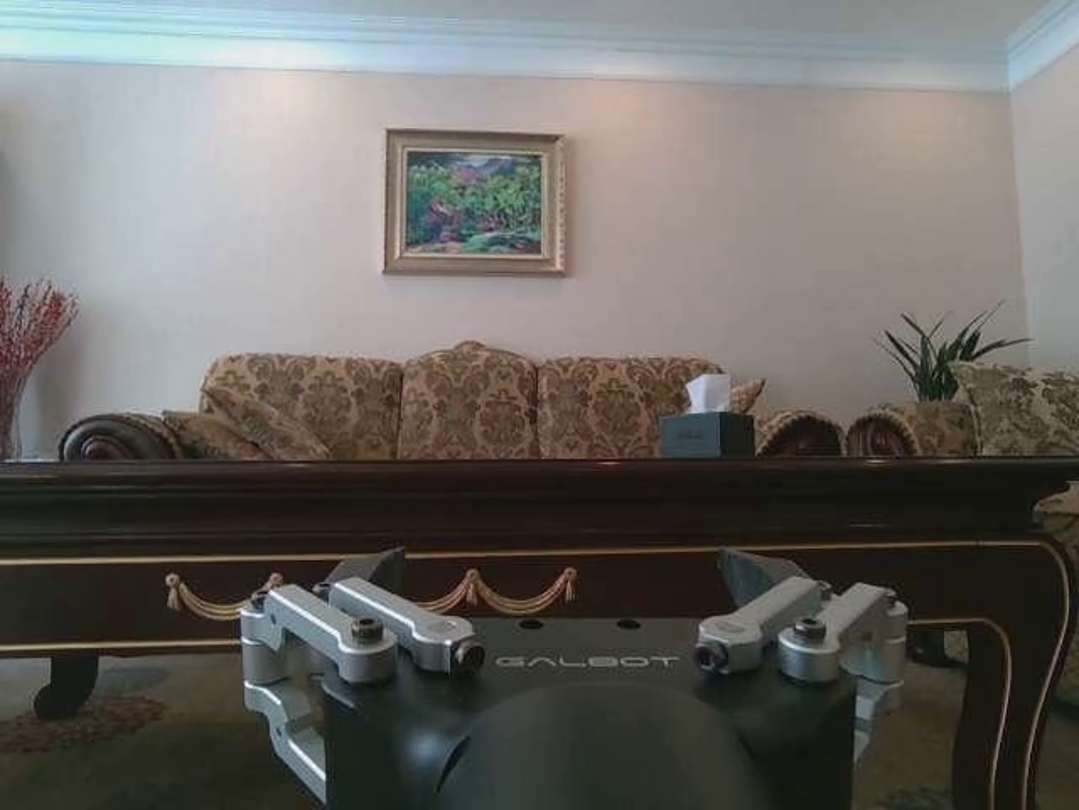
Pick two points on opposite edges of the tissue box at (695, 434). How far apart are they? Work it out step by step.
Physical size ≈ 15.7 cm
Edge pixels: (661, 436), (753, 433)
Size in pixels = √((753 - 661)² + (436 - 433)²) = 92 px
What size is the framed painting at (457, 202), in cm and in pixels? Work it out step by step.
Physical size ≈ 78.1 cm
Edge pixels: (386, 202), (563, 202)
Size in pixels = 563 - 386 = 177 px
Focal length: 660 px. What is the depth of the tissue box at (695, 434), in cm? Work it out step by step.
Depth = focal length · physical size / size in pixels = 660 · 15.7 / 92 = 112.6 cm
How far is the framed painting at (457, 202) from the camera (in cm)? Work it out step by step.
Depth = focal length · physical size / size in pixels = 660 · 78.1 / 177 = 291.2 cm
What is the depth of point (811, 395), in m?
2.93
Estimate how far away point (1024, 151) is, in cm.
309.1
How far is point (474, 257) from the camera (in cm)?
289.9
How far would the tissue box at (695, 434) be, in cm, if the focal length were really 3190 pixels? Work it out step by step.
Depth = focal length · physical size / size in pixels = 3190 · 15.7 / 92 = 544.4 cm
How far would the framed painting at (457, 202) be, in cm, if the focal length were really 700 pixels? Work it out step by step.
Depth = focal length · physical size / size in pixels = 700 · 78.1 / 177 = 308.9 cm
